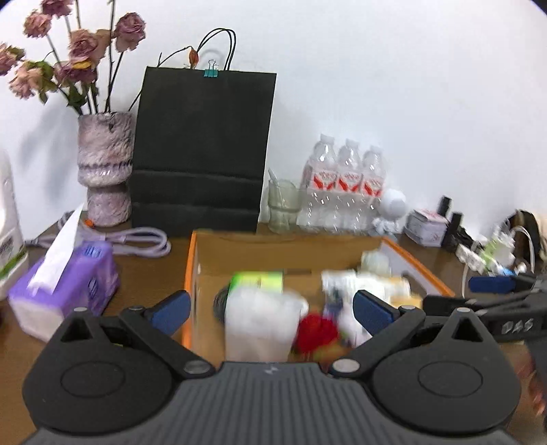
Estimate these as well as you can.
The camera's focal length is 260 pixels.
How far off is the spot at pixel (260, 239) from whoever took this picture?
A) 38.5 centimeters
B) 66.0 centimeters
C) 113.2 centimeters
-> A)
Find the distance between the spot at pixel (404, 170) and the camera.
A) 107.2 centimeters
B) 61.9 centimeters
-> B)
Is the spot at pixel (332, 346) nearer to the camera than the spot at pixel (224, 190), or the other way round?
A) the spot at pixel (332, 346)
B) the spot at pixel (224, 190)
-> A)
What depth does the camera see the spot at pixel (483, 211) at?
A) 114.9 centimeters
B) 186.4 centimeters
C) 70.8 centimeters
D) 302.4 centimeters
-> C)
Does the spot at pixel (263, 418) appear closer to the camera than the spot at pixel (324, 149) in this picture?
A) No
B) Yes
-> B)
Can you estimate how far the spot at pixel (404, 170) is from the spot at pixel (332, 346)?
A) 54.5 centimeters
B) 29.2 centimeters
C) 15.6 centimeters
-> A)
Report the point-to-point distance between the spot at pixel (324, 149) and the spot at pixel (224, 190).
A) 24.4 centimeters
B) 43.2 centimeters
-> A)
